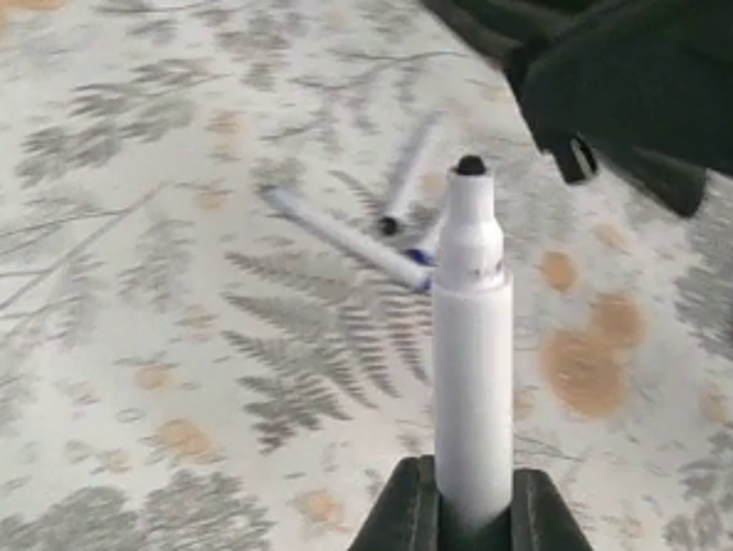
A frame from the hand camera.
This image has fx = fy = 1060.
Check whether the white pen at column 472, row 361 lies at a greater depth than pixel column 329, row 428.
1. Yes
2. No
2

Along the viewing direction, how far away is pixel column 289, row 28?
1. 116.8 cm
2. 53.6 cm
2

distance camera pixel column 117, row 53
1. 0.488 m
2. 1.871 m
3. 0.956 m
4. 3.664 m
1

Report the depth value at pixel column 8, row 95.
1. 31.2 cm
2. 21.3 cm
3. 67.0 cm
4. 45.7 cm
4

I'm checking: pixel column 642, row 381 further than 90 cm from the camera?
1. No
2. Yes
1

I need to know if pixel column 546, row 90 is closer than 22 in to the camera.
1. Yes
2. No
1

